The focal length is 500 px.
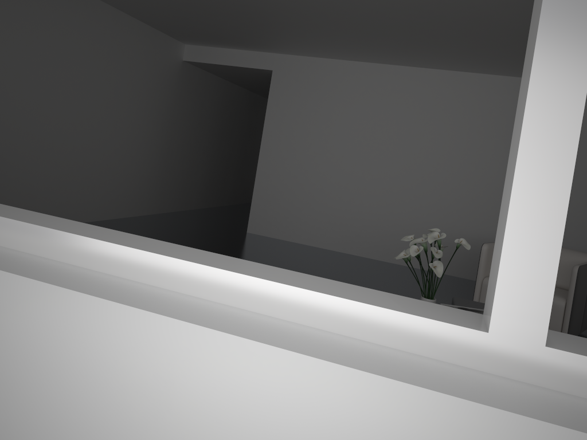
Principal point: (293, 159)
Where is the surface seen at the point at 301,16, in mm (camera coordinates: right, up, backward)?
(75, 1393, -4911)

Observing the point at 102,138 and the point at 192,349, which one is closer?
the point at 192,349

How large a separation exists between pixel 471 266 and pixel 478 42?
2.75 metres

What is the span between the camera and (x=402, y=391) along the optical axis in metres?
1.11

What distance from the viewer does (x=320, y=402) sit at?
1163 millimetres

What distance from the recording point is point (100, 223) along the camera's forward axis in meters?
5.97

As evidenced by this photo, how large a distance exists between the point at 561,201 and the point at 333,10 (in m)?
4.05

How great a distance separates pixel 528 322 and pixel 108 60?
5.79 meters

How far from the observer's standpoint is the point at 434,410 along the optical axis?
1091 millimetres

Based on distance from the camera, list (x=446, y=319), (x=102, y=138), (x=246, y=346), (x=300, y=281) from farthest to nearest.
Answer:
(x=102, y=138) > (x=246, y=346) > (x=300, y=281) > (x=446, y=319)

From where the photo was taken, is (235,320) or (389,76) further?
(389,76)

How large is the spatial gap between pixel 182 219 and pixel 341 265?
103 inches

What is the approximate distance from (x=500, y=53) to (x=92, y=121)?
446 centimetres

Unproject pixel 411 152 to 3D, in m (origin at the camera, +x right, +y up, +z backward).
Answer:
(1.49, 0.09, -6.37)

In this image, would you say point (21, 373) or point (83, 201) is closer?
point (21, 373)

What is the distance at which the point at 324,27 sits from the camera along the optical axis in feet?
17.1

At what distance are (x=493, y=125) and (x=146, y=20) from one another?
14.5 feet

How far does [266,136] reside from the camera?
6.93 metres

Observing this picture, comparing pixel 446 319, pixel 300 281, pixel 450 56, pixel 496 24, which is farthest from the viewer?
pixel 450 56

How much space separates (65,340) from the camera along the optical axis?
137 cm

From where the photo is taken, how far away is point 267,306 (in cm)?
88

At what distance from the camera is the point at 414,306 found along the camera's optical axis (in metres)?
0.86

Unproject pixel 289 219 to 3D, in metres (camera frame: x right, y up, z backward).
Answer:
(-0.06, -0.81, -6.80)
